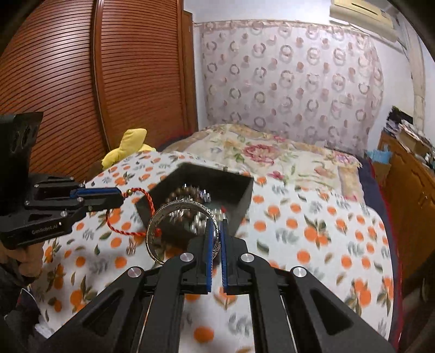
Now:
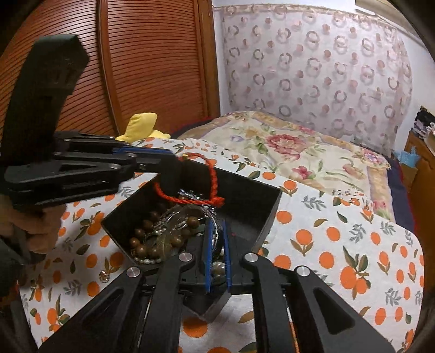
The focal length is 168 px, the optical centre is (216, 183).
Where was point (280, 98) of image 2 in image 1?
[255, 110]
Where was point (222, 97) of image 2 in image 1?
[200, 111]
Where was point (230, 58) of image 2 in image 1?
[208, 74]
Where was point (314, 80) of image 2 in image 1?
[288, 91]
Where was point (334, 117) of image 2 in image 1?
[307, 125]
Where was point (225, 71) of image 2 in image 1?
[203, 86]
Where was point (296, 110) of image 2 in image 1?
[271, 120]
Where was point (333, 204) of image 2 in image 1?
[295, 189]
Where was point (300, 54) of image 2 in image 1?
[275, 67]
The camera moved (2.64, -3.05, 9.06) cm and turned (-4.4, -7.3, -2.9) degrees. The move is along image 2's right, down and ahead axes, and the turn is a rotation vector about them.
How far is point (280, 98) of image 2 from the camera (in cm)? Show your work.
In image 1: (255, 110)
Lens distortion: too large to triangulate
Depth ≈ 166.9 cm
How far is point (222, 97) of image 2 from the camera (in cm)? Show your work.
In image 1: (200, 111)
Lens distortion: too large to triangulate
Depth ≈ 202.7 cm
